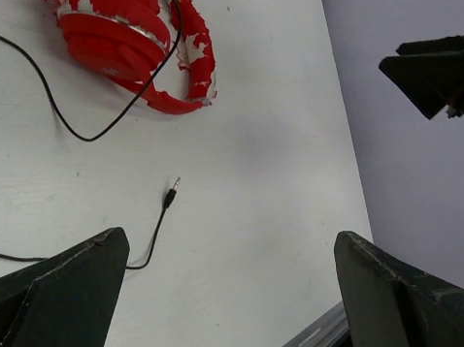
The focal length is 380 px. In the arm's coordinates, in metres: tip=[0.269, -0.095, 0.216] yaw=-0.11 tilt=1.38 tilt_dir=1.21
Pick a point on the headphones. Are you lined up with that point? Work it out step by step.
Headphones: at (124, 32)
Going straight down, the gripper lands at: (10, 282)
Error right in the picture: about 0.011 m
Error up in the picture: about 0.185 m
Picture right, in the arm's axes = (cos(yaw), sin(yaw)) = (cos(-0.11), sin(-0.11)) = (0.994, -0.110)
Picture up, in the arm's axes = (-sin(yaw), cos(yaw)) = (0.110, 0.994)
Move = error right * picture right + error up * picture up = 0.011 * (0.994, -0.110) + 0.185 * (0.110, 0.994) = (0.031, 0.183) m
New position = tip + move = (0.269, -0.095) + (0.031, 0.183) = (0.300, 0.088) m
Distance to move = sqrt(0.031^2 + 0.183^2) = 0.186 m
Lined up (within 0.02 m)? 0.186 >= 0.02, so no
